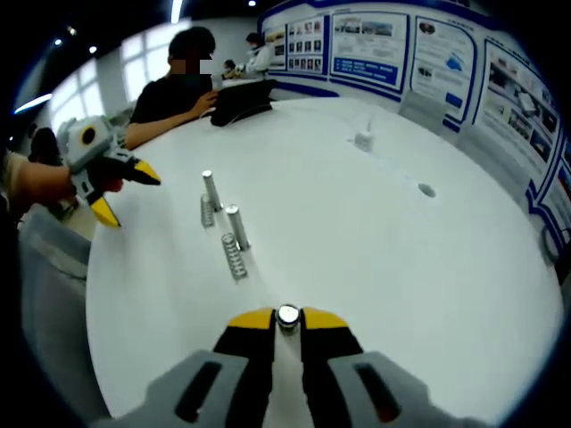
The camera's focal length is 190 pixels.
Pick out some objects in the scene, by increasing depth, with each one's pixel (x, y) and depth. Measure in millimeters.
- metal spring: [238, 270], 180 mm
- metal spring: [207, 218], 225 mm
- white power adapter: [364, 140], 345 mm
- gray chair: [428, 112], 1115 mm

